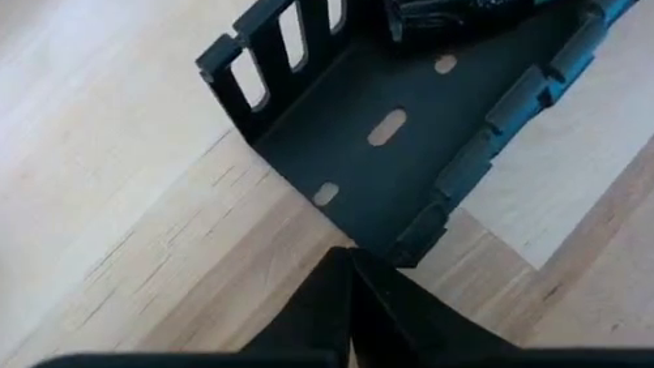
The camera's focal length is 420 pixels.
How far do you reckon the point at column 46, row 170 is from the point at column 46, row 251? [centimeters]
Somewhere around 2cm.
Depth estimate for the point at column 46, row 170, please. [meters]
Roughly 0.11m.
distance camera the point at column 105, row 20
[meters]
0.12m or so.
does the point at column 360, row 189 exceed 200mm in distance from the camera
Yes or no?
No.
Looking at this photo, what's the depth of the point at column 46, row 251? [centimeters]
About 11cm from the camera.
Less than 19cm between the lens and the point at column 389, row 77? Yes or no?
Yes.
